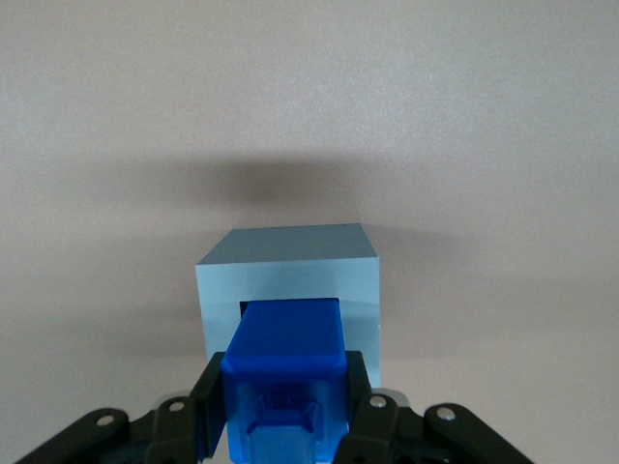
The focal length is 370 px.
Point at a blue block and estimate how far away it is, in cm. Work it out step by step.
Location: (284, 369)
Edges: (224, 384), (347, 380)
Size in pixels = sqrt((347 - 224)^2 + (384 - 380)^2) = 123 px
True size ≈ 4.2 cm
Depth = focal length * true size / size in pixels = 370 * 4.2 / 123 = 12.6 cm
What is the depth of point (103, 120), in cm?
24.1
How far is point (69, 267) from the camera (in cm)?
26.5
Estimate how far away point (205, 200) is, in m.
0.25
